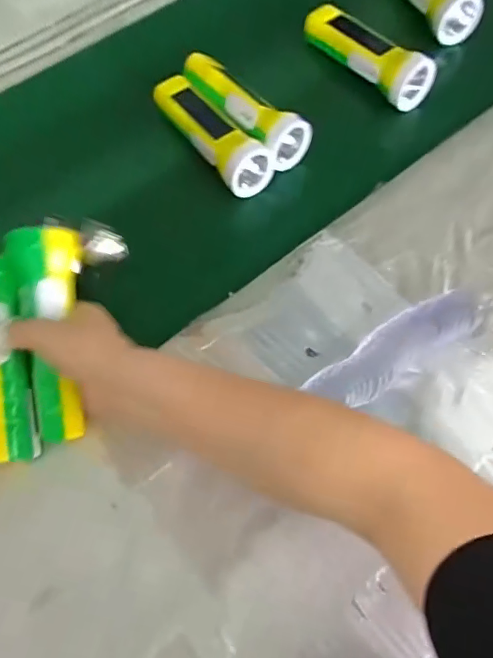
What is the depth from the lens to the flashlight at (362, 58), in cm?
56.4
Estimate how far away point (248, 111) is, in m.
0.50
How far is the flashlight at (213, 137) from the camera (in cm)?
52.5
